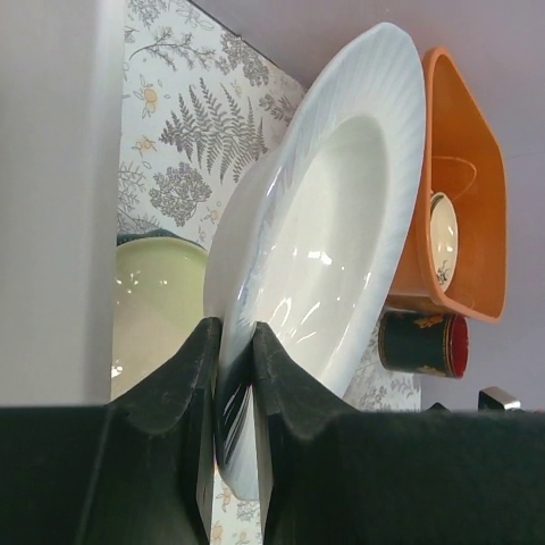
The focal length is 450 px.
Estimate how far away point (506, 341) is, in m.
0.82
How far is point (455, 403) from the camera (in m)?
0.87
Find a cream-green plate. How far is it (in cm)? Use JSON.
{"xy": [161, 271], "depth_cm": 32.0}
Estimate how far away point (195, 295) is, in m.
0.35
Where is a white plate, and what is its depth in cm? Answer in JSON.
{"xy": [312, 232], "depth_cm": 20.9}
